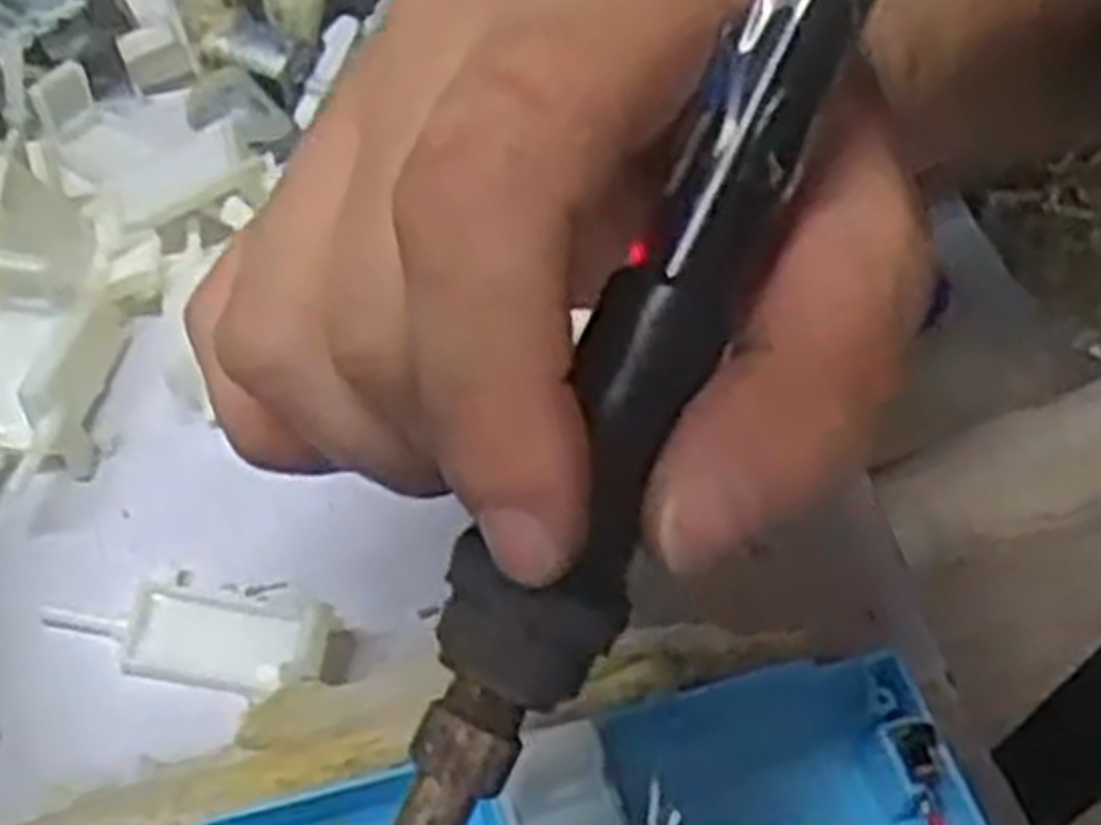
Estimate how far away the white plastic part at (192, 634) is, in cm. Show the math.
Opposite edges: (41, 618), (340, 636)
Real size: about 5.9 cm
Apparent size = sqrt((340 - 41)^2 + (636 - 618)^2) = 300 px
Focal length: about 1460 px
Distance = focal length * real size / apparent size = 1460 * 5.9 / 300 = 28.7 cm
